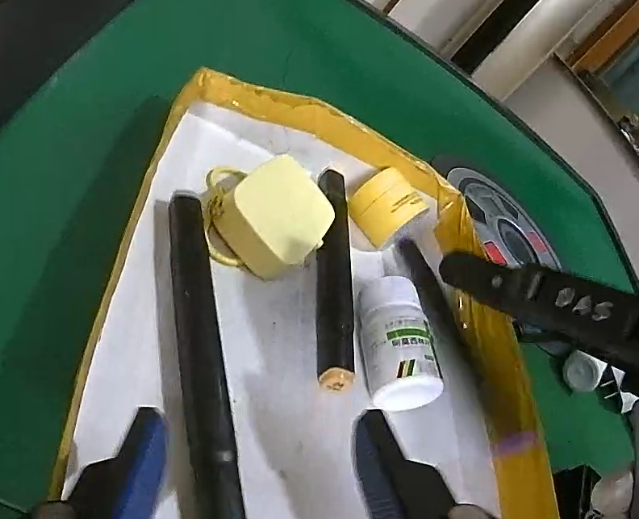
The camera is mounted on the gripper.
Distance, the pale yellow square case at column 280, row 227 to the long black marker at column 205, row 380?
=> 83 mm
Of the spot at column 32, row 437 and the green label at column 401, row 344, which one is farther from the camera?
=> The green label at column 401, row 344
Work out how far the long black marker at column 205, row 380 is from the camera's viewpoint.
=> 159 mm
Along the viewing direction, how far away is the yellow-taped tray at column 514, row 380?
=> 226 mm
How long would a straight line from the yellow-taped tray at column 514, row 380 to the green label at column 401, row 344 be?
=> 67 mm
Need to know the nearer one: the pale yellow square case at column 280, row 227 or the yellow-lidded jar at column 390, row 207.
=> The pale yellow square case
